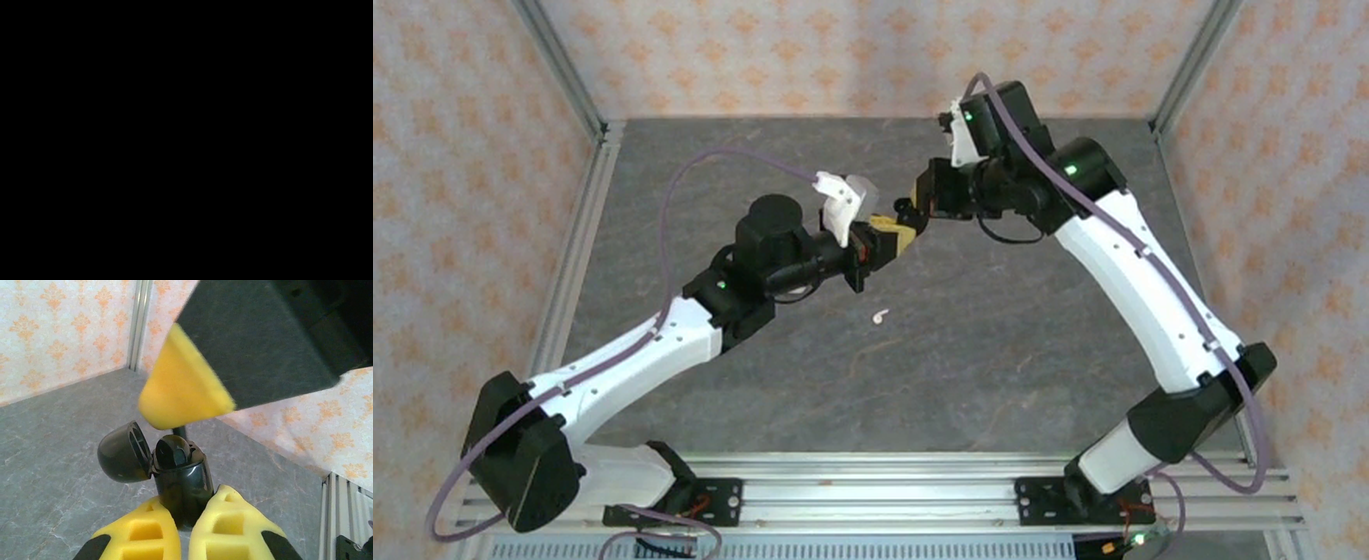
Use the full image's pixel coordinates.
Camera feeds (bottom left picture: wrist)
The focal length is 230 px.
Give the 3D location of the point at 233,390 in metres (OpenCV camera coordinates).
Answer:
(0.016, -0.010, 0.075)

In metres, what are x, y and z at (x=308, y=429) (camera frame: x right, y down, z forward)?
(0.347, 0.025, 0.632)

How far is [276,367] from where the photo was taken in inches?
2.75

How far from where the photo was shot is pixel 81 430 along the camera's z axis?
0.515m

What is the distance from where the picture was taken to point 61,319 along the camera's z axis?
0.549m

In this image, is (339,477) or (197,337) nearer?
(197,337)

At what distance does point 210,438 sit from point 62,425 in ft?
1.190

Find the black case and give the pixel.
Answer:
(180,478)

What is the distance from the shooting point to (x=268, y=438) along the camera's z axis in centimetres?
70.5

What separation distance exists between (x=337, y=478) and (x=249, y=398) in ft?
2.312

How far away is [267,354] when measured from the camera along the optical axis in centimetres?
7.0

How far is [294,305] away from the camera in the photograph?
6.7cm

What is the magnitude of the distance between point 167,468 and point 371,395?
2.091 ft

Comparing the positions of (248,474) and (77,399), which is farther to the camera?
(77,399)

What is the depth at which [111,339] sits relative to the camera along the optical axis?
71.4 centimetres

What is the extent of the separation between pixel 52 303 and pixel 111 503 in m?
0.457

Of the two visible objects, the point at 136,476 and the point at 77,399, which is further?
the point at 77,399

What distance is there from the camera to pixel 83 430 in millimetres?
517
